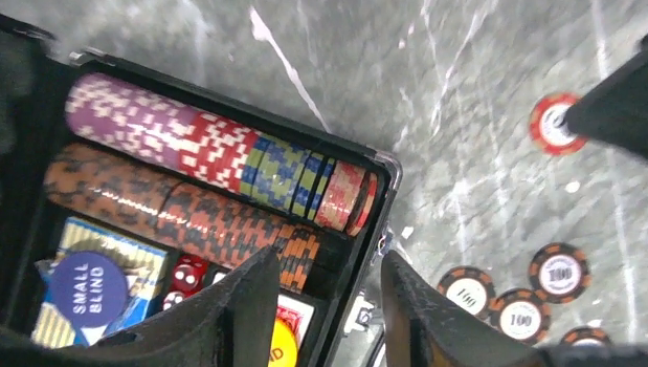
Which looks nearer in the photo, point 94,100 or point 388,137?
point 94,100

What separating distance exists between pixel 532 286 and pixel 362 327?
0.387ft

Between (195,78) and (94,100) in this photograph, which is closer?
(94,100)

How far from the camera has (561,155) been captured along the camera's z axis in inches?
11.27

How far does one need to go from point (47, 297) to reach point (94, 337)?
41 mm

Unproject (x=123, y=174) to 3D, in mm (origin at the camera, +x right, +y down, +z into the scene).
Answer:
(-116, -5, 268)

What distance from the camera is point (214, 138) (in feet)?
0.846

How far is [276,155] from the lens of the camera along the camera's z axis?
0.843 ft

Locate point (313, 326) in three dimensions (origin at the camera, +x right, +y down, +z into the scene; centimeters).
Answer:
(-0.6, 8.9, 28.0)

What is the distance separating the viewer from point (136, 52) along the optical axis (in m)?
0.306

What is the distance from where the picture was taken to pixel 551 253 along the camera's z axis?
288mm

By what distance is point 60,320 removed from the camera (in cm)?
29.0

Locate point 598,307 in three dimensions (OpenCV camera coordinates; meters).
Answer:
(0.185, 0.084, 0.290)

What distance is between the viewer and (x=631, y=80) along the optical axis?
171mm

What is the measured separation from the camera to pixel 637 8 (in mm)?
277

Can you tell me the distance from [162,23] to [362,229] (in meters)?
0.187

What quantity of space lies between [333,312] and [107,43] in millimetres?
228

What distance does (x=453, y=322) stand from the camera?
83 millimetres

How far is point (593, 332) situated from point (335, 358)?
175 millimetres

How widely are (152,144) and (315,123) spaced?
100 mm

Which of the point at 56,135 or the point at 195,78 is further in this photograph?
the point at 195,78
